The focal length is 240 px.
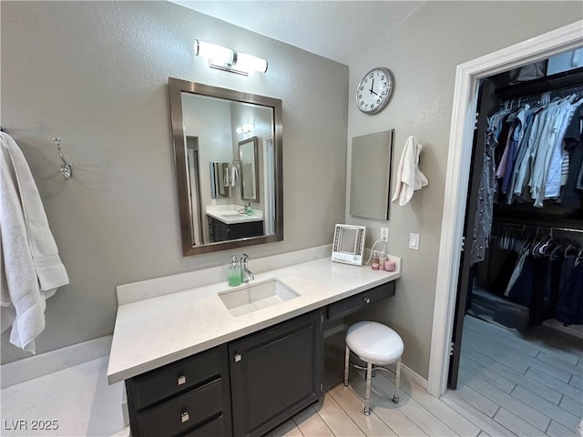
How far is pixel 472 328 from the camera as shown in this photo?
2.62m

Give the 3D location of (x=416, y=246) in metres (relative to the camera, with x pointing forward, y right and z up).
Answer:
(1.79, 0.93, -0.21)

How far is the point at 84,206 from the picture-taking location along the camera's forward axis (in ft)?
4.23

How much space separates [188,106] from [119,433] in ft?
5.44

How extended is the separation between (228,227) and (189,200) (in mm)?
331

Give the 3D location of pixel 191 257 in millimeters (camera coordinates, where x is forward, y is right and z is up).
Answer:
(1634, -675, -262)

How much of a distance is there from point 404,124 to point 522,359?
2.31 m

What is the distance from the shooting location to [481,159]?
156cm

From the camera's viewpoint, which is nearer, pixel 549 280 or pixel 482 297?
pixel 549 280

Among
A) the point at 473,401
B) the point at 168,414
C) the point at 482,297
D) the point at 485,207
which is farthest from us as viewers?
the point at 482,297

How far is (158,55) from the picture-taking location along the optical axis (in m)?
1.40

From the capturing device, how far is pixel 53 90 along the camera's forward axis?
1.18m

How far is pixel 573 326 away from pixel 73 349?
4.18m

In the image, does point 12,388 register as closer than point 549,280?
Yes

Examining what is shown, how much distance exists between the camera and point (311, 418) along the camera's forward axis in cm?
160

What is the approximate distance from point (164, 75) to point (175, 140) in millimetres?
378

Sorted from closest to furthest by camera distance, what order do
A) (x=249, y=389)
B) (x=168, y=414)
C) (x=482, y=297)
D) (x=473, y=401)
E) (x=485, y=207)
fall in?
(x=168, y=414)
(x=249, y=389)
(x=473, y=401)
(x=485, y=207)
(x=482, y=297)

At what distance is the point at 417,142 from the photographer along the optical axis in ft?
5.61

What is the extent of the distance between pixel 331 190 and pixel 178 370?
1.73 meters

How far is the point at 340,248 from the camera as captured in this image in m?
2.19

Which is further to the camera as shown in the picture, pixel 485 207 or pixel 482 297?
pixel 482 297

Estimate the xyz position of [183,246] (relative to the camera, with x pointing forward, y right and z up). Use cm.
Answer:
(157, -70, -18)

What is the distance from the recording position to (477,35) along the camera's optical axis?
1.38 meters
